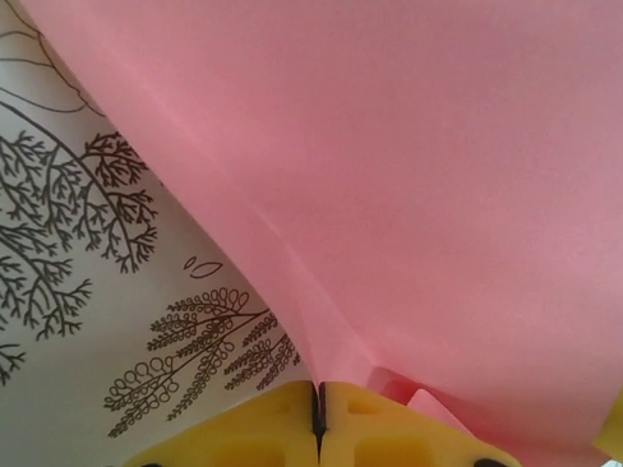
Along the camera's viewing axis, the surface at (525,442) is 12 centimetres out.
The surface at (555,346) lies at roughly 10 centimetres from the camera.
Along the camera's viewing axis, the surface at (590,10) is 7 centimetres out.
The surface at (184,54) has a depth from the camera of 8 centimetres.
From the surface at (555,346) to the surface at (70,341) it is 9 centimetres.
The range from the camera to the surface at (323,132) is 9 centimetres.
The z-distance from the camera to the surface at (492,218) is 9 centimetres.
